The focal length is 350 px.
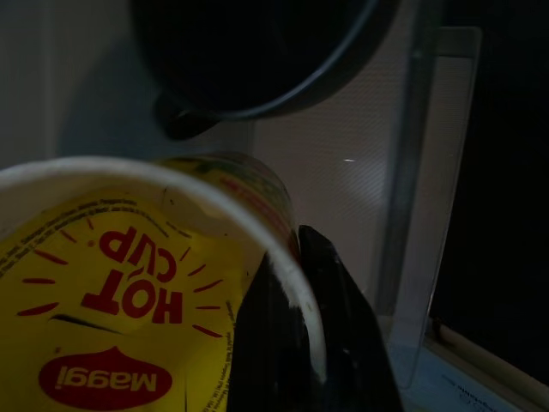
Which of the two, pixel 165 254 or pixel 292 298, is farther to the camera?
pixel 165 254

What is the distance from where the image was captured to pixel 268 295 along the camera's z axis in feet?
0.221

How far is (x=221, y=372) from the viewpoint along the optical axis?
0.111 metres

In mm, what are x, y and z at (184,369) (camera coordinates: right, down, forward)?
(-30, 53, 111)

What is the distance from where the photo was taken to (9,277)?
0.304 feet

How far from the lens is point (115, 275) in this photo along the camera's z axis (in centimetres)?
11.1

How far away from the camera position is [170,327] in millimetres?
116

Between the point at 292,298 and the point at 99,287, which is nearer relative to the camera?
the point at 292,298

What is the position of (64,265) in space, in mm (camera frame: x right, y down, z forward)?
(-62, 18, 101)

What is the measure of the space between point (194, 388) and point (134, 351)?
0.073 ft

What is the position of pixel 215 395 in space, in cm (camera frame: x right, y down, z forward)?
(-1.9, 5.9, 10.8)

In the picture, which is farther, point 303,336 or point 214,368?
point 214,368

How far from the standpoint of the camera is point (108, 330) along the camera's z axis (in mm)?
108

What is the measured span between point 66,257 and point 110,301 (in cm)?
1.9

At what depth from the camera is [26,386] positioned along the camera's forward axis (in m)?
0.094

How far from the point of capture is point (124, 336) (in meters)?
0.110

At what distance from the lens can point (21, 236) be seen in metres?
0.091

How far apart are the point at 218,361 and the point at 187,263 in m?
0.034

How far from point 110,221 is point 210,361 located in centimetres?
5.5

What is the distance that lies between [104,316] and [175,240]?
1.24 inches

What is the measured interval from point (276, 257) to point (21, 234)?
0.231 feet
